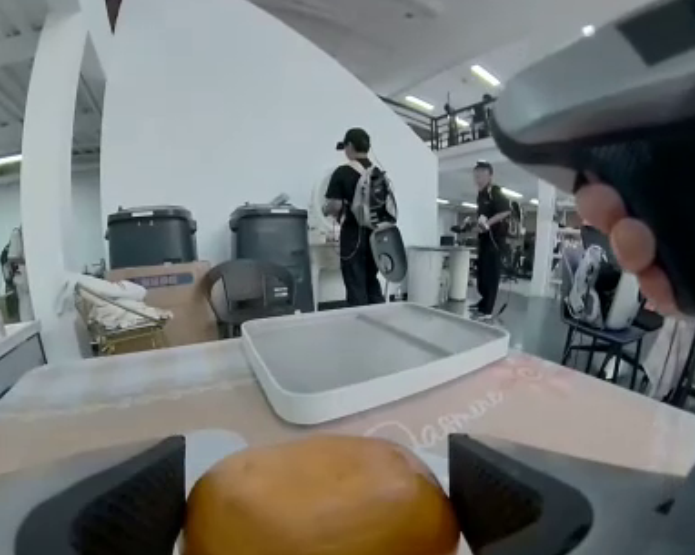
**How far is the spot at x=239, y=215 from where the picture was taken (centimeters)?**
Roughly 171.9 centimeters

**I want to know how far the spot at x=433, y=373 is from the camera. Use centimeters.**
Roughly 24.3 centimeters

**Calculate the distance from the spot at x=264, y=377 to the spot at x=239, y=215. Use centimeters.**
Roughly 170.7 centimeters

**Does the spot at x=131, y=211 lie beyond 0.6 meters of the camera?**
Yes

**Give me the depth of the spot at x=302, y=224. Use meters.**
Roughly 1.889 meters

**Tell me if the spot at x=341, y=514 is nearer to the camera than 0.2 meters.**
Yes

